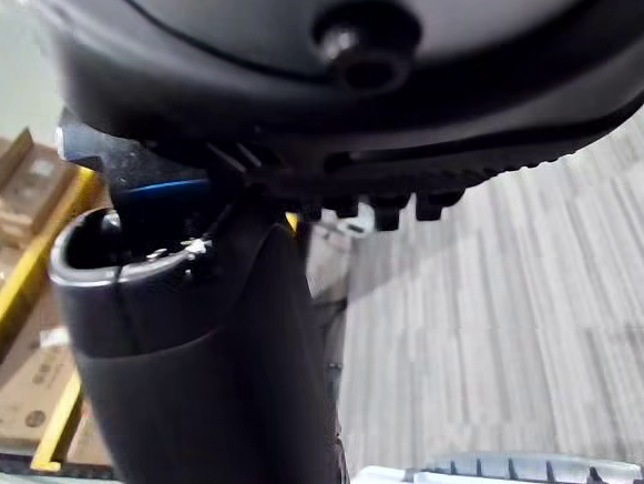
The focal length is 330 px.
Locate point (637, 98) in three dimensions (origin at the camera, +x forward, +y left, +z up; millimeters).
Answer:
(64, -62, 28)

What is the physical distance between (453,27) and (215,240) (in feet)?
0.164

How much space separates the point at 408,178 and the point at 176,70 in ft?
0.159

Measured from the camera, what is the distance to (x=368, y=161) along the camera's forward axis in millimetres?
68

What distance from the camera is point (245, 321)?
62 millimetres

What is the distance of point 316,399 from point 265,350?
24 mm

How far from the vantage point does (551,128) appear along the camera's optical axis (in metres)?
0.064

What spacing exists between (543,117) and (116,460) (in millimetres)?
104

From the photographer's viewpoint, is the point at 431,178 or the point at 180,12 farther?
the point at 431,178

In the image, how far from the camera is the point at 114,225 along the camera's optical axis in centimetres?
6.7

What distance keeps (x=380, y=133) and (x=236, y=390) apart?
5.4cm

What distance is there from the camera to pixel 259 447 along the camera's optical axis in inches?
2.62

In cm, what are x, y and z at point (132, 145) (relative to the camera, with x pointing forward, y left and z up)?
(6.4, 3.6, 1.8)

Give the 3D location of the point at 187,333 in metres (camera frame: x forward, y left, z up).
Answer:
(0.056, 0.022, -0.015)

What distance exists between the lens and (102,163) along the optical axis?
65mm

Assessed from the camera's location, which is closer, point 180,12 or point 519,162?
point 180,12

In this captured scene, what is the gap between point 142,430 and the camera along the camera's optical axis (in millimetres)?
61

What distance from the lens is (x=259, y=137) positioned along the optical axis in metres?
0.061

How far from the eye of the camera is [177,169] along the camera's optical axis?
6.4cm

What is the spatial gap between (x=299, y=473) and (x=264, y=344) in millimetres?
33
